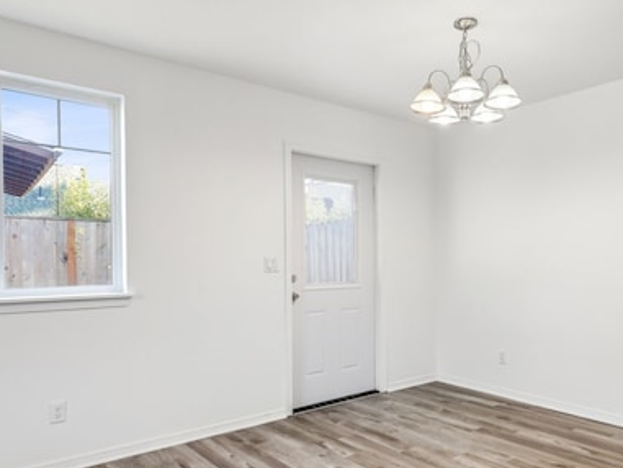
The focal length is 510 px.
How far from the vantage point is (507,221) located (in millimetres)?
4366

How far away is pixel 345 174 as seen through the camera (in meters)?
4.60

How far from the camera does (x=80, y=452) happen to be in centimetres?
322

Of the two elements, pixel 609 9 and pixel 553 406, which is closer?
pixel 609 9

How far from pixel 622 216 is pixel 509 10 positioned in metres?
1.84

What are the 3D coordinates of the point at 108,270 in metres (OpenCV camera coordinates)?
(-1.28, 0.25, 3.51)

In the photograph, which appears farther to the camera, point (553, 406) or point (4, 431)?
point (553, 406)

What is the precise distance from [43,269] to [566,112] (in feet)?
12.7

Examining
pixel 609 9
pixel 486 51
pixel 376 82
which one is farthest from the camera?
pixel 376 82

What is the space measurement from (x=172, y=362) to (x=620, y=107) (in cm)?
367

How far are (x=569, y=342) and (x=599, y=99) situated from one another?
190 cm

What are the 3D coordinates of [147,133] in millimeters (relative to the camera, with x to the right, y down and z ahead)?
(-1034, -643, 3562)

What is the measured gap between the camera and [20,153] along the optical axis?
10.8 feet

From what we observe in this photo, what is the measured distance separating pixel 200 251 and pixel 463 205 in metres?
2.48

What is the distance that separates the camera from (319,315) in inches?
174

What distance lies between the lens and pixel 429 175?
16.6 ft

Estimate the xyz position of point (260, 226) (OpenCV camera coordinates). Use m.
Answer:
(-0.36, -0.05, 4.02)

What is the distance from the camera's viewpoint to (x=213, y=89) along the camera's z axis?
151 inches

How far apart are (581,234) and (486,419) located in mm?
1623

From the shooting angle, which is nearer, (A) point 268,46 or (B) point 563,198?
(A) point 268,46

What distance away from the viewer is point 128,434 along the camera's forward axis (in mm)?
3386

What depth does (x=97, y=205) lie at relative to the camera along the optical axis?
3497 millimetres

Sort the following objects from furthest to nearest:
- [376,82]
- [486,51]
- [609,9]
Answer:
[376,82]
[486,51]
[609,9]
